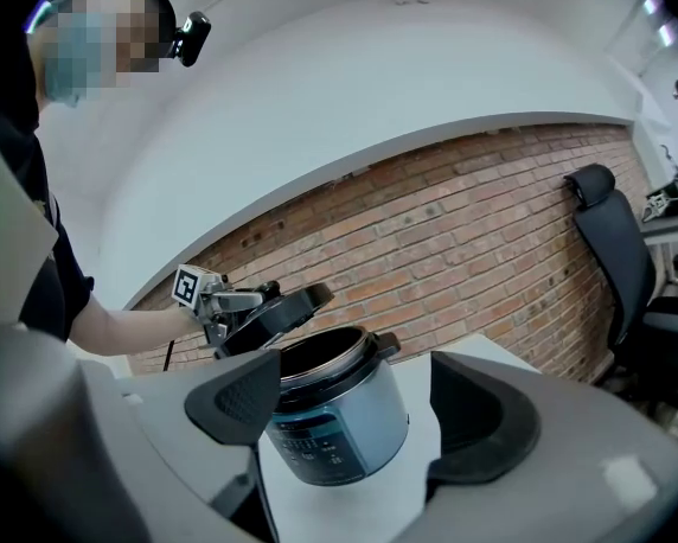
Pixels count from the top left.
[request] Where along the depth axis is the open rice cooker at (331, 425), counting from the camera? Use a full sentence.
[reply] The depth of the open rice cooker at (331, 425) is 17.7 cm.
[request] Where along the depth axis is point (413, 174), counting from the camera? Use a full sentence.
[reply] The depth of point (413, 174) is 56.3 cm.
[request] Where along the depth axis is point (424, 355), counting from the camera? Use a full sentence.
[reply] The depth of point (424, 355) is 53.4 cm.
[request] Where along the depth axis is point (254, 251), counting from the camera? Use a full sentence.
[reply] The depth of point (254, 251) is 71.1 cm.
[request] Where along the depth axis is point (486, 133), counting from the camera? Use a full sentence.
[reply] The depth of point (486, 133) is 48.2 cm.
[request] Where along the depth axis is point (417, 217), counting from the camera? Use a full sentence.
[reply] The depth of point (417, 217) is 55.9 cm.
